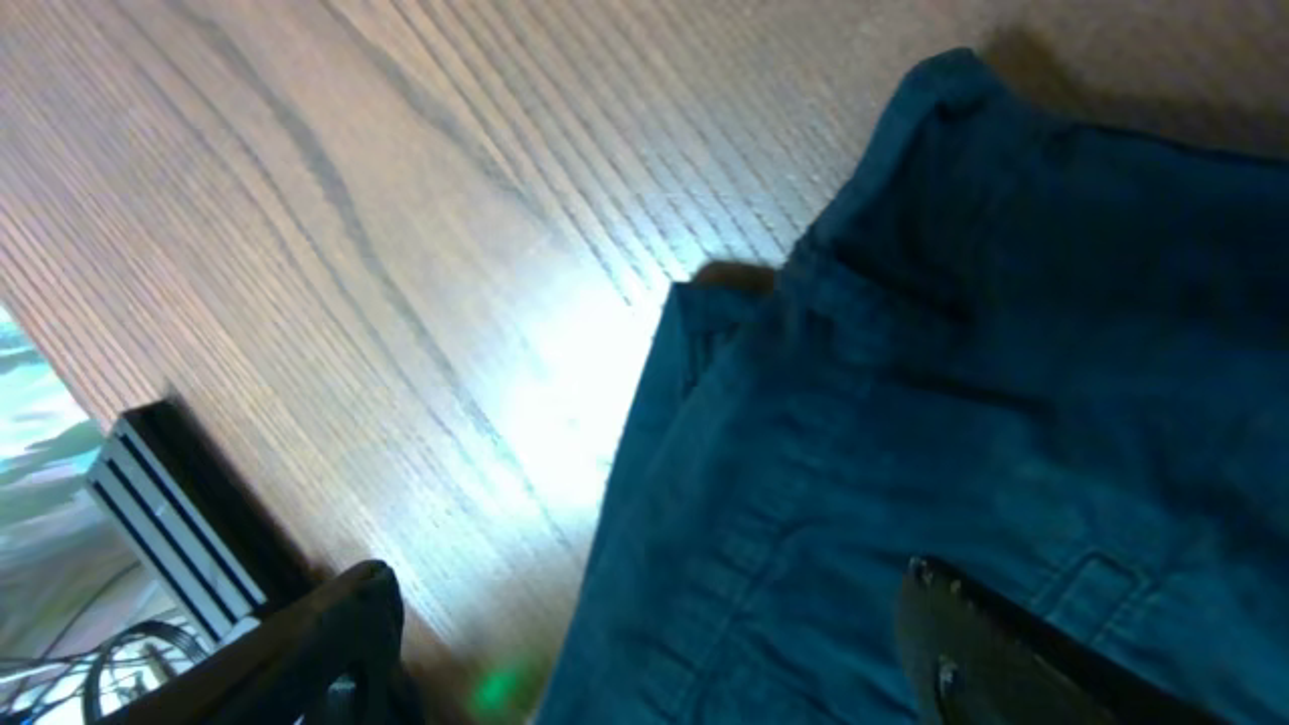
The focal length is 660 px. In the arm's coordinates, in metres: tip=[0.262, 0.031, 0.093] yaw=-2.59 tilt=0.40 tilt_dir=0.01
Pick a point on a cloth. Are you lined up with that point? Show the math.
Cloth: at (967, 405)
Going straight down, the gripper lands at: (751, 422)
Error right in the picture ≈ 0.050 m
Error up in the picture ≈ 0.008 m
Picture right, in the arm's axes = (cos(yaw), sin(yaw)) = (cos(-2.59), sin(-2.59)) = (-0.852, -0.524)
Picture up, in the arm's axes = (-sin(yaw), cos(yaw)) = (0.524, -0.852)
Move = error right * picture right + error up * picture up = 0.050 * (-0.852, -0.524) + 0.008 * (0.524, -0.852) = (-0.038, -0.033) m
New position = tip + move = (0.262, 0.031) + (-0.038, -0.033) = (0.224, -0.002) m
Length of the move = sqrt((-0.038)^2 + (-0.033)^2) = 0.050 m
Lined up (within 0.02 m)? 0.050 >= 0.02, so no
